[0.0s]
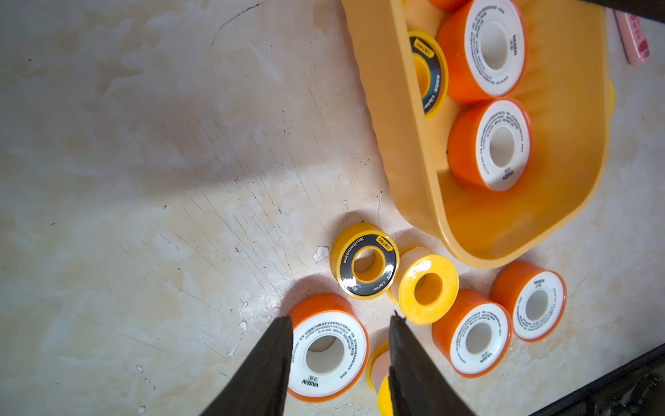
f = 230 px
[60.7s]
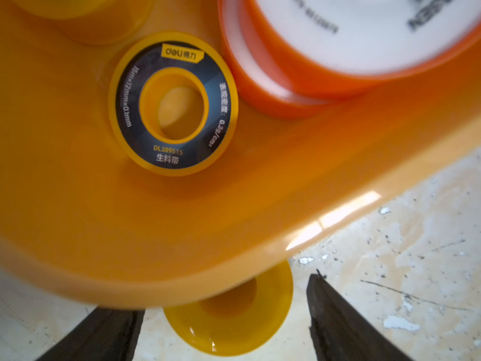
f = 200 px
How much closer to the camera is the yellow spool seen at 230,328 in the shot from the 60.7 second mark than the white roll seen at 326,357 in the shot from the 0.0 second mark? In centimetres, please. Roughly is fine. 9 centimetres
